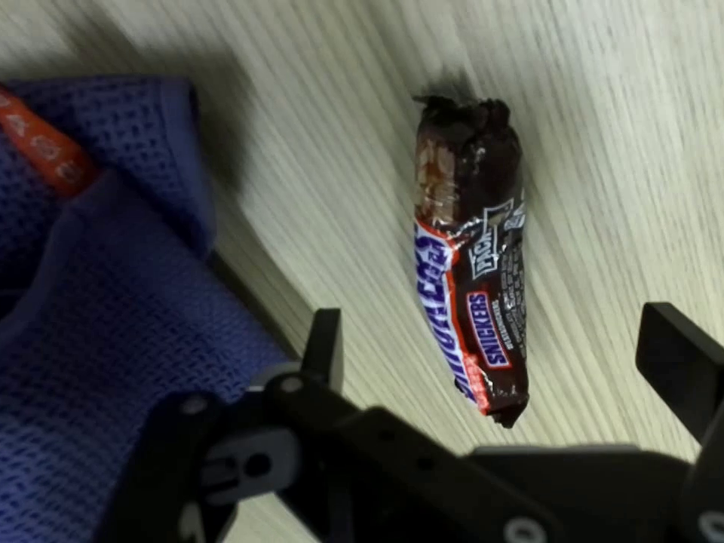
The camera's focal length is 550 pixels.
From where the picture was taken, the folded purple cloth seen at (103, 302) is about 17.3 cm away.
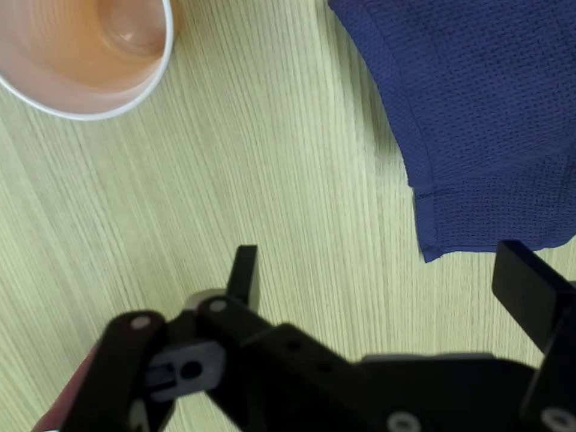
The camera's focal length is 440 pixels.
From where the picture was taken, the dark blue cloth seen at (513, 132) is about 29.1 cm away.
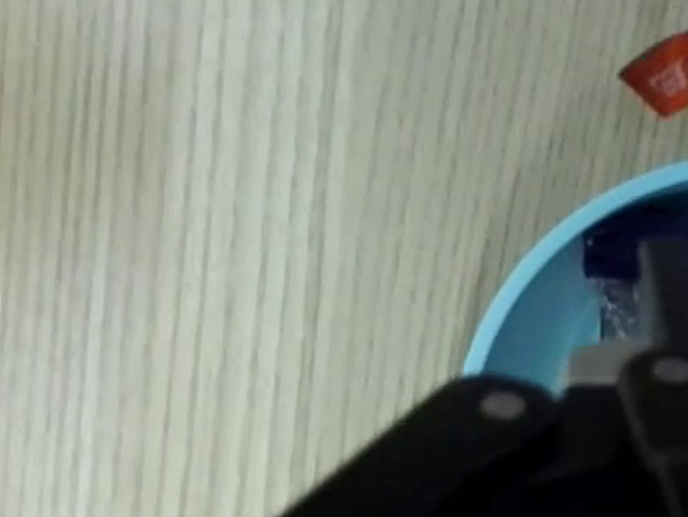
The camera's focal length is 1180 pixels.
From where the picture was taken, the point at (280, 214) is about 27.2 cm away.
